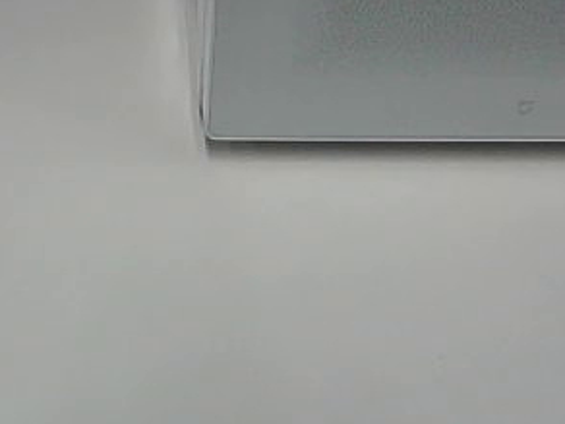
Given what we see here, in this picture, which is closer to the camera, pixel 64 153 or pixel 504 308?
pixel 504 308

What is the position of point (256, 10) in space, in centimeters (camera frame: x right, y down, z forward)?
(-1.2, -9.2, 44.3)

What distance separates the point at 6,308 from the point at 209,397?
0.105 meters

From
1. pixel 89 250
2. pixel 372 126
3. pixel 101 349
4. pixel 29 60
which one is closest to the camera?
pixel 101 349

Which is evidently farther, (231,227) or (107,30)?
(107,30)

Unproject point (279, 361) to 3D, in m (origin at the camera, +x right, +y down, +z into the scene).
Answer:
(-0.001, 0.067, 0.425)

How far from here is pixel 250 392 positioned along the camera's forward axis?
412 mm

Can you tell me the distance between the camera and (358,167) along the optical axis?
0.516 meters

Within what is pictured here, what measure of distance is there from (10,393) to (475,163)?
0.274 metres

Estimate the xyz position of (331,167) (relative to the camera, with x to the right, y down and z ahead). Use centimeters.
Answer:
(2.6, -2.3, 51.4)

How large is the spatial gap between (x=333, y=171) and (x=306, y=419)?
155 mm

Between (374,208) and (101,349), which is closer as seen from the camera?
(101,349)

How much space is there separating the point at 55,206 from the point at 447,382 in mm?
211

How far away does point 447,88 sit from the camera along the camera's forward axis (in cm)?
49.1

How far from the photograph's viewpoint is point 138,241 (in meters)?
0.468

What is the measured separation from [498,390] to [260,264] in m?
0.124

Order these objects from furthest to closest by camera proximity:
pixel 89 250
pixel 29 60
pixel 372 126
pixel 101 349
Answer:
1. pixel 29 60
2. pixel 372 126
3. pixel 89 250
4. pixel 101 349

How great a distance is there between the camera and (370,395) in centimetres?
41.6

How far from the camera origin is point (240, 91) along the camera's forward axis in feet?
1.567

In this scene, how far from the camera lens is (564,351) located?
1.452 feet

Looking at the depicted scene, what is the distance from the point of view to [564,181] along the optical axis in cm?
52.2

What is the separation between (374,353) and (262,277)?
0.215ft

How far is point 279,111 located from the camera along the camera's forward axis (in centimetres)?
49.1
